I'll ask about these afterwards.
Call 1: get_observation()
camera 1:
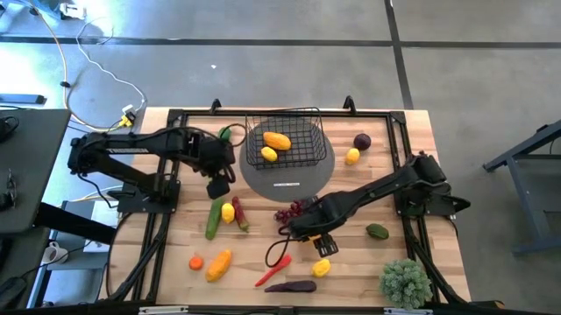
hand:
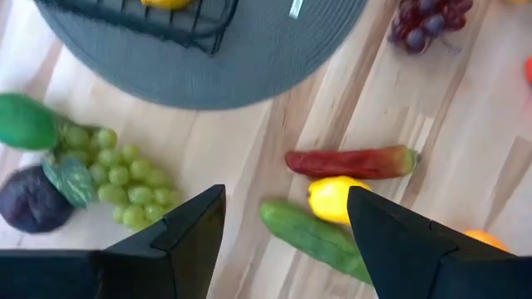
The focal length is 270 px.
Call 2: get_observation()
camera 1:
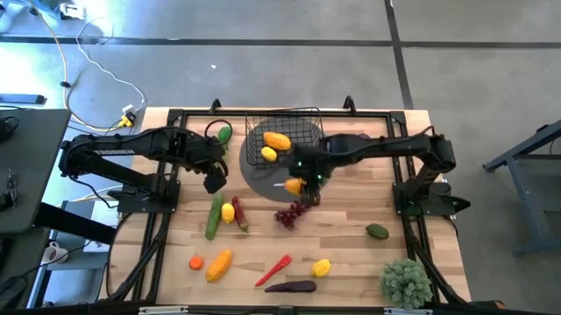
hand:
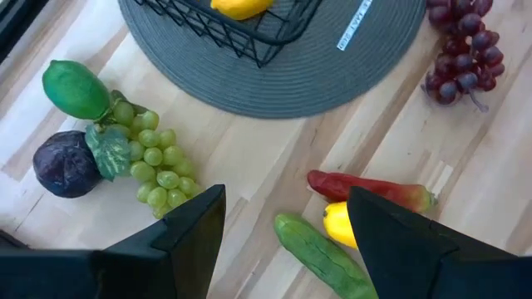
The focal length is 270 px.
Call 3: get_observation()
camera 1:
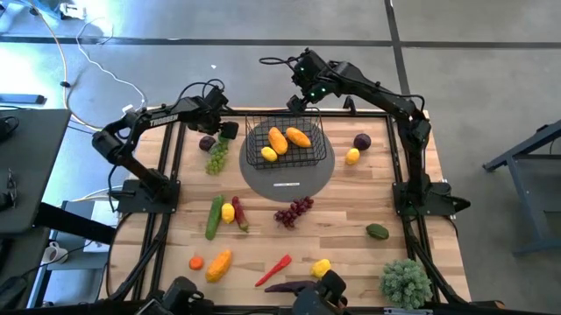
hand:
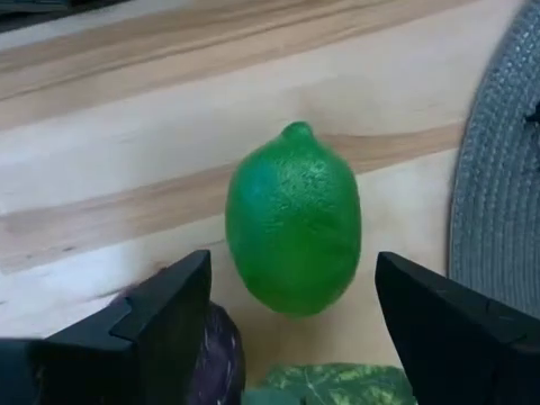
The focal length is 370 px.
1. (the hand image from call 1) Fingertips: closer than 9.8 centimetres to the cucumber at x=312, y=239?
no
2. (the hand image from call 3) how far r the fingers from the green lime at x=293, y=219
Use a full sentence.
The separation between the fingertips and the green lime at x=293, y=219 measures 1.7 centimetres.
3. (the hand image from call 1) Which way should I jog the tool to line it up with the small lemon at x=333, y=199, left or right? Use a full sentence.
Compared with the jaws, the small lemon at x=333, y=199 is off to the right.
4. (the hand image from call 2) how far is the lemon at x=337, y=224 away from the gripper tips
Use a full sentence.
The distance separating the lemon at x=337, y=224 from the fingertips is 17.4 centimetres.
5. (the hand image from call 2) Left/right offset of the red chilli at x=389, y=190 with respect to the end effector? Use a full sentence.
Seen from the wrist camera, the red chilli at x=389, y=190 is offset from the fingertips by 11.4 centimetres to the right.
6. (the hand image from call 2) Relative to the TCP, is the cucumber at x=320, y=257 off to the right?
yes
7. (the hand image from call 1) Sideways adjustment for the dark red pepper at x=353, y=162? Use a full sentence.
For the fingers to line up with the dark red pepper at x=353, y=162, the hand should shift 7.4 centimetres to the right.
